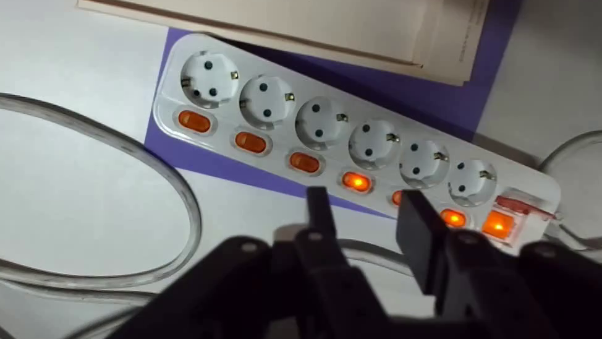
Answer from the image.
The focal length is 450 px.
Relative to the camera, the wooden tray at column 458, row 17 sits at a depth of 33 cm.
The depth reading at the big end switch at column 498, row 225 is 37 cm.
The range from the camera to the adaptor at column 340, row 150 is 33 cm.
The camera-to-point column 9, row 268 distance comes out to 36 cm.
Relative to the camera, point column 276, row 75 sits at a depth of 31 cm.
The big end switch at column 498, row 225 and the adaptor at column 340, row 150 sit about 14 cm from each other.
